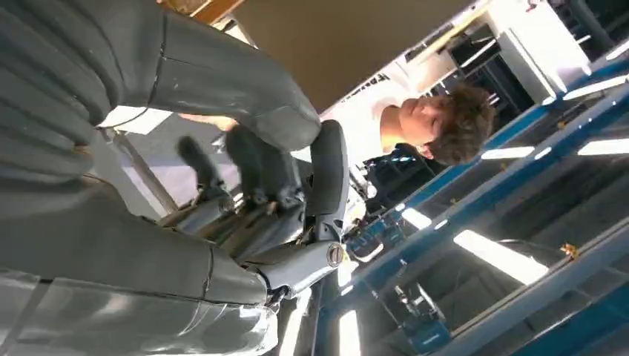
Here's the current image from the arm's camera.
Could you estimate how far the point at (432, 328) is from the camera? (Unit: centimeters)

213.7 centimeters

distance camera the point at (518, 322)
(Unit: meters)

2.138 meters

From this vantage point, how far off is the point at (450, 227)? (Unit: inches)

154.7 inches

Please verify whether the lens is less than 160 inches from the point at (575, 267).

yes

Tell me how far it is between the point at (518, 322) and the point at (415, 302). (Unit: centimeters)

68.6 centimeters

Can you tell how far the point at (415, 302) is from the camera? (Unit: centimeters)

221.7 centimeters

